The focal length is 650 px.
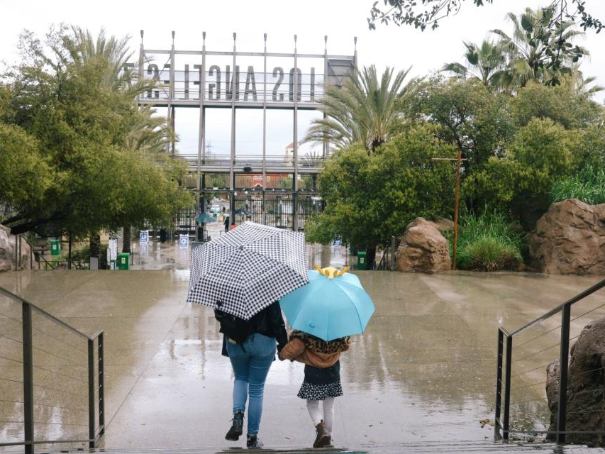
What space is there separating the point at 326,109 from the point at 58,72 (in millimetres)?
14325

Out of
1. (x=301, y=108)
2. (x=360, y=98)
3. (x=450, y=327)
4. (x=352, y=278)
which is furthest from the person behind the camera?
(x=301, y=108)

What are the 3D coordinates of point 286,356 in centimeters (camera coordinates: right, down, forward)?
(-11, 91, 458)

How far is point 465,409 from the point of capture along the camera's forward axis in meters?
5.79

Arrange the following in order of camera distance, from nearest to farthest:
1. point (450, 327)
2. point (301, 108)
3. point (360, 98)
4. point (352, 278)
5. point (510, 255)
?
1. point (352, 278)
2. point (450, 327)
3. point (510, 255)
4. point (360, 98)
5. point (301, 108)

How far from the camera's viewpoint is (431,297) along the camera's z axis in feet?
36.3

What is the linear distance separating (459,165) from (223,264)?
1122 cm

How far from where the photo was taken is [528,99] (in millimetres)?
19259

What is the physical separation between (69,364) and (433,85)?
14.5 metres

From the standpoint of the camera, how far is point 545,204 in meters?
17.2

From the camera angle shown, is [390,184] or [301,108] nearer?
[390,184]

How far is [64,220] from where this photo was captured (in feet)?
60.0

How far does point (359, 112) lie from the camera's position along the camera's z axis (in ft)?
82.4

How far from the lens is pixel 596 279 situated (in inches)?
529

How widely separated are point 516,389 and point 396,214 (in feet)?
37.5

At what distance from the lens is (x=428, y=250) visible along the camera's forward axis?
14.2m

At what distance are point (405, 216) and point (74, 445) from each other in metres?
13.6

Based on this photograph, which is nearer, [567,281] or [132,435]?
[132,435]

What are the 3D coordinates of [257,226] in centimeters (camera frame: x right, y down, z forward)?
(-34, 0, 485)

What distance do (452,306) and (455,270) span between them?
13.8 feet

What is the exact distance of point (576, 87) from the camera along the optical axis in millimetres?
30554

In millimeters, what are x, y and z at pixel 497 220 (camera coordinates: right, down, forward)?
(5014, -155, 16605)

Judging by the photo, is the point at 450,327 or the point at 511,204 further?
the point at 511,204
